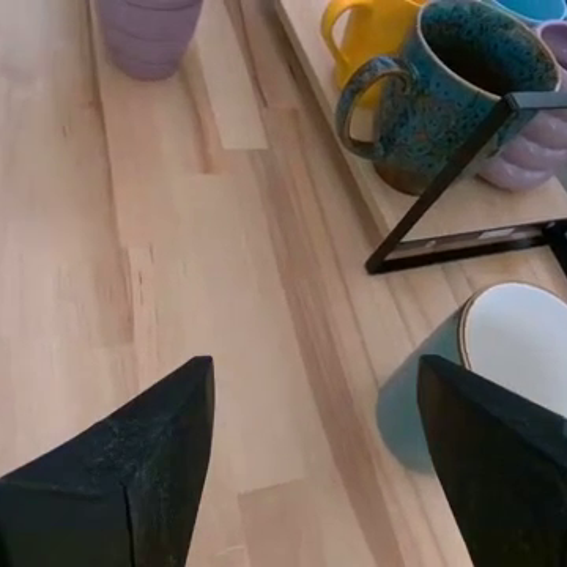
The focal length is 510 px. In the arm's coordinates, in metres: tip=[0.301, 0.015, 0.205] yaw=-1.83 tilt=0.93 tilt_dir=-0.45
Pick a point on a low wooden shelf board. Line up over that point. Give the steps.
Low wooden shelf board: pixel (474, 207)
Going straight down, the gripper lands at: (199, 512)
Gap right in the picture ≈ 0.199 m
Gap up in the picture ≈ 0.228 m
Picture right, in the arm's axes = (cos(yaw), sin(yaw)) = (cos(-1.83), sin(-1.83)) = (-0.256, -0.967)
Picture up, in the arm's axes = (-sin(yaw), cos(yaw)) = (0.967, -0.256)
Move = gap right · picture right + gap up · picture up = 0.199 · (-0.256, -0.967) + 0.228 · (0.967, -0.256) = (0.170, -0.251) m
Target = tip + move = (0.301, 0.015) + (0.170, -0.251) = (0.471, -0.236) m
Length of the move = √(0.170² + (-0.251)²) = 0.303 m
Lined up before moving (within 0.02 m)? 0.303 ≥ 0.02, so no
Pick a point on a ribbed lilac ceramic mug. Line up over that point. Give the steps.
Ribbed lilac ceramic mug: pixel (552, 142)
Going straight down, the gripper lands at: (199, 512)
Gap right in the picture ≈ 0.230 m
Gap up in the picture ≈ 0.246 m
Picture right, in the arm's axes = (cos(yaw), sin(yaw)) = (cos(-1.83), sin(-1.83)) = (-0.256, -0.967)
Picture up, in the arm's axes = (-sin(yaw), cos(yaw)) = (0.967, -0.256)
Move = gap right · picture right + gap up · picture up = 0.230 · (-0.256, -0.967) + 0.246 · (0.967, -0.256) = (0.179, -0.285) m
Target = tip + move = (0.301, 0.015) + (0.179, -0.285) = (0.480, -0.270) m
Length of the move = √(0.179² + (-0.285)²) = 0.337 m
Lined up before moving (within 0.02 m)? 0.337 ≥ 0.02, so no
